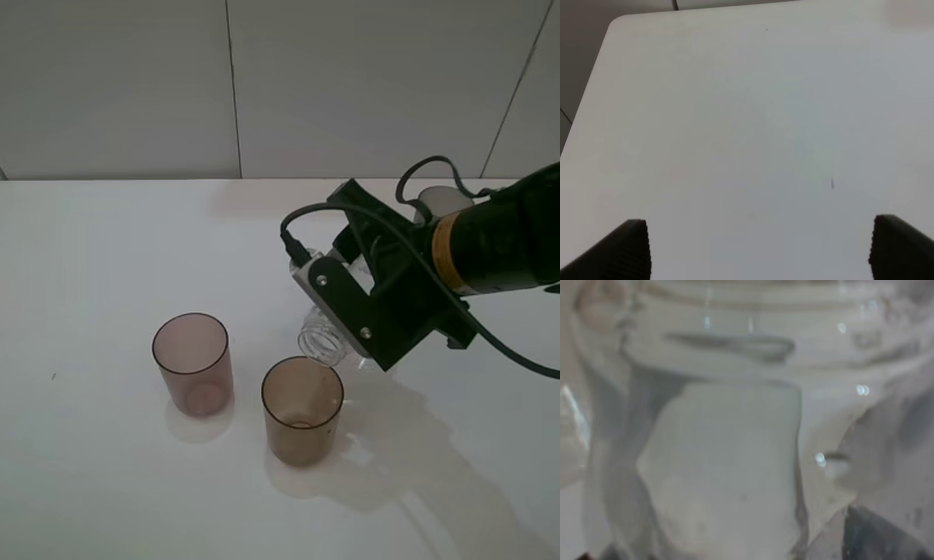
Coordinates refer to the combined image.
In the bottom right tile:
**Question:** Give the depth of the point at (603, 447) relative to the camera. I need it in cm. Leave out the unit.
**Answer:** 20.8

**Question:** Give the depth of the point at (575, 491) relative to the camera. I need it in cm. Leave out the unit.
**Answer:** 20.1

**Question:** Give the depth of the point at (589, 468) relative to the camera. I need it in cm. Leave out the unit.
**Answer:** 20.2

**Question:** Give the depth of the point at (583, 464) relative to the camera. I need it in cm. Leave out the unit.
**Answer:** 19.9

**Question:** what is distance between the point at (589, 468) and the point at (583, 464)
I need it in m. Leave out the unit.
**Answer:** 0.005

